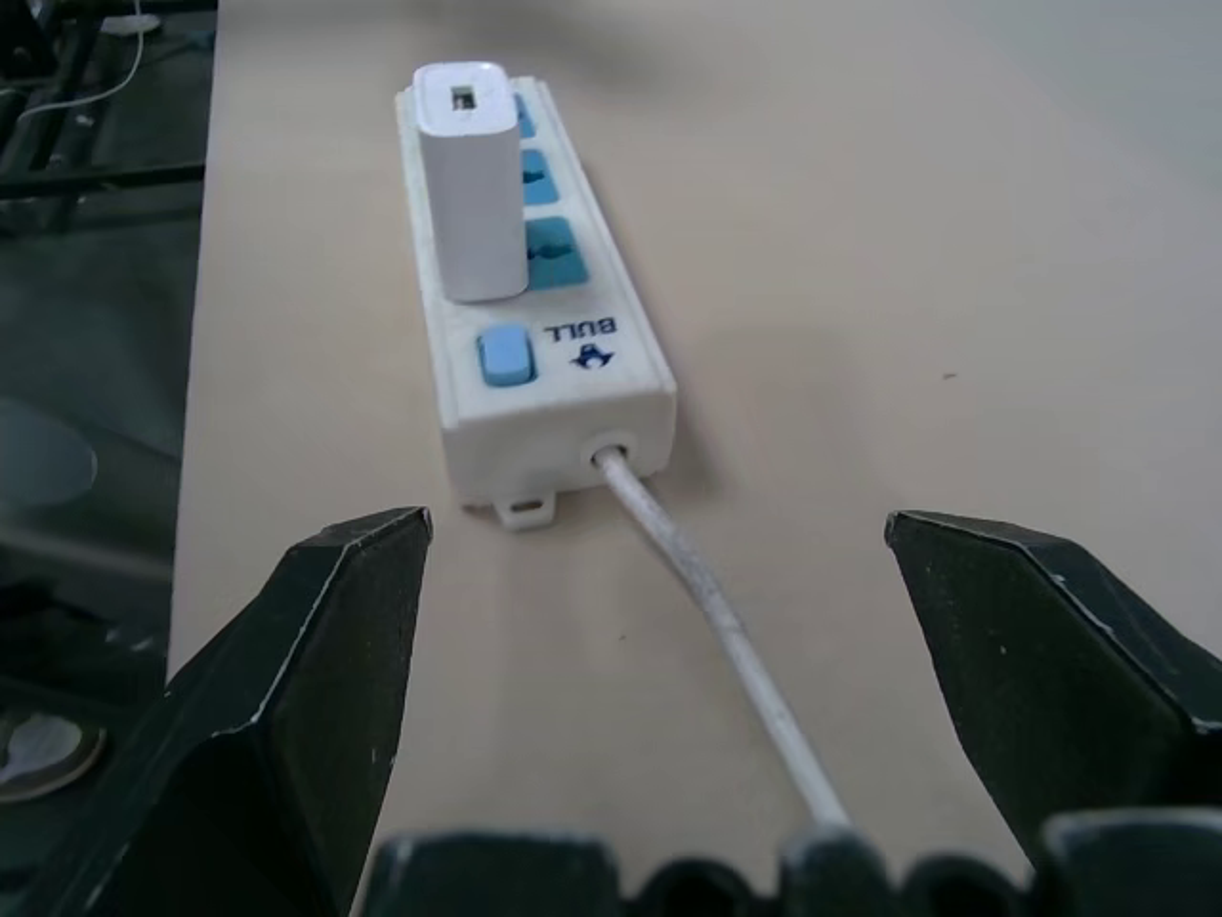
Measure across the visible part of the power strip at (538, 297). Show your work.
Real size: about 5.4 cm
Edges: (424, 315), (631, 283)
Size in the image = sqrt((631 - 424)^2 + (315 - 283)^2) = 209 px
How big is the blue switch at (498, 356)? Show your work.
Real size: about 1.2 cm
Edges: (479, 360), (532, 351)
Size in the image = sqrt((532 - 479)^2 + (360 - 351)^2) = 54 px
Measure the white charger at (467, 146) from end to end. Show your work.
Real size: about 5.6 cm
Edges: (462, 62), (478, 300)
Size in the image = sqrt((478 - 462)^2 + (300 - 62)^2) = 239 px
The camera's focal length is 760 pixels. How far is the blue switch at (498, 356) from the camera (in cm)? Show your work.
Depth = focal length * real size / size in the image = 760 * 1.2 / 54 = 16.9 cm
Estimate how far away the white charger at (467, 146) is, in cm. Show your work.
Depth = focal length * real size / size in the image = 760 * 5.6 / 239 = 17.8 cm
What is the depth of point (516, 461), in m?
0.181
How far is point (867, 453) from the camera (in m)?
0.217
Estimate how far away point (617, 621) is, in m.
0.187
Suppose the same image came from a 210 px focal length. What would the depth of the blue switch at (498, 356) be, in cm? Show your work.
Depth = focal length * real size / size in the image = 210 * 1.2 / 54 = 4.7 cm
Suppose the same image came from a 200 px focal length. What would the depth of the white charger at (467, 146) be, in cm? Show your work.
Depth = focal length * real size / size in the image = 200 * 5.6 / 239 = 4.7 cm
